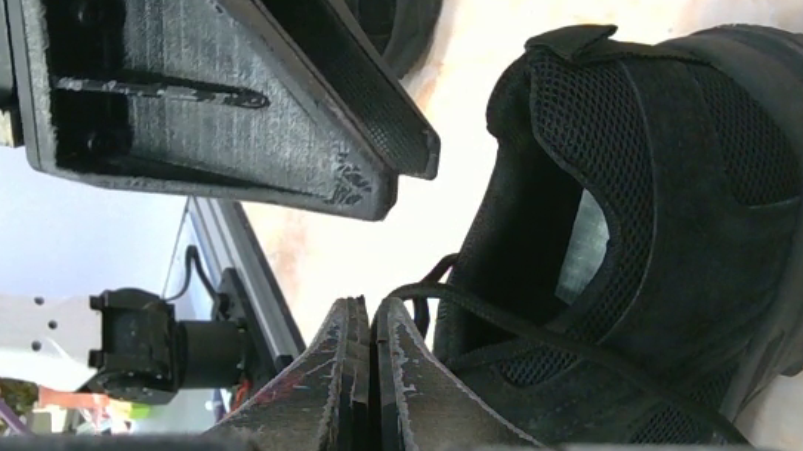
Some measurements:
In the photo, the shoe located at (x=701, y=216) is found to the right of the gripper.
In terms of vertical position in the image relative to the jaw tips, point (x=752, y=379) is further down.
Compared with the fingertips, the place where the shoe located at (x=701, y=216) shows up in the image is higher.
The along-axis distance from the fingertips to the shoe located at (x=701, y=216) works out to 18 millimetres.
